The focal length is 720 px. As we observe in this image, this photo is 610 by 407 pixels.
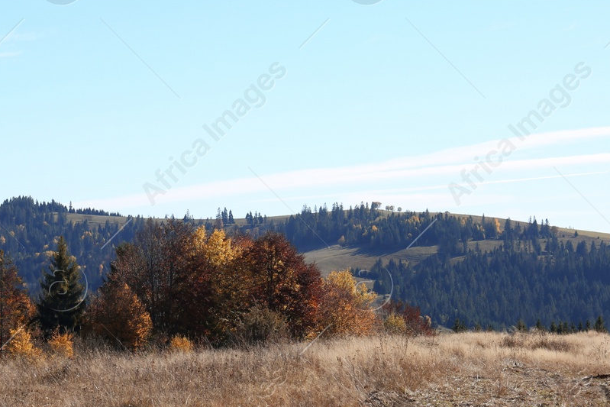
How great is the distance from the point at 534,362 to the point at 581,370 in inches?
80.1

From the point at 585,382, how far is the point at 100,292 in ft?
159

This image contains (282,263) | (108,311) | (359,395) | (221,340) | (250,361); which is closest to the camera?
(359,395)

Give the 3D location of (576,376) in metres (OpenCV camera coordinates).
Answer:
(6.51, 4.17, 19.07)

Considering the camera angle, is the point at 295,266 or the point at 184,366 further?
the point at 295,266

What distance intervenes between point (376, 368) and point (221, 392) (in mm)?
4168

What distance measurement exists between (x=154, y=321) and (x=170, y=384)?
35887mm

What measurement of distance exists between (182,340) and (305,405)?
24147 millimetres

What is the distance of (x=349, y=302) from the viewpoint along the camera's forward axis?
213 ft

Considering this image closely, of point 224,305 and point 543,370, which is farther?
point 224,305

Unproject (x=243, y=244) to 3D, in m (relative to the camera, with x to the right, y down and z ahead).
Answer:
(-4.75, 3.18, 54.86)

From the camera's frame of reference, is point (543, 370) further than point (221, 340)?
No

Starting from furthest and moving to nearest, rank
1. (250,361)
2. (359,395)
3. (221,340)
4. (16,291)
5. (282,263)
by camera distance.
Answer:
1. (16,291)
2. (282,263)
3. (221,340)
4. (250,361)
5. (359,395)

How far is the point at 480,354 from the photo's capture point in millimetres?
22814

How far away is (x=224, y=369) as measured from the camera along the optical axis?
670 inches

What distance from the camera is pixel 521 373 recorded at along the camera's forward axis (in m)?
19.4

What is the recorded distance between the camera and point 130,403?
1393cm

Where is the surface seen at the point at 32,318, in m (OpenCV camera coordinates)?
(-25.53, 10.87, 66.01)

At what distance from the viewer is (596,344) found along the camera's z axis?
27.6 metres

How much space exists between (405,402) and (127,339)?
37.8 meters

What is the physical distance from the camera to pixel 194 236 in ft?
177

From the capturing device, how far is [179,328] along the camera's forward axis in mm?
48397

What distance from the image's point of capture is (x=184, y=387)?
15.2m
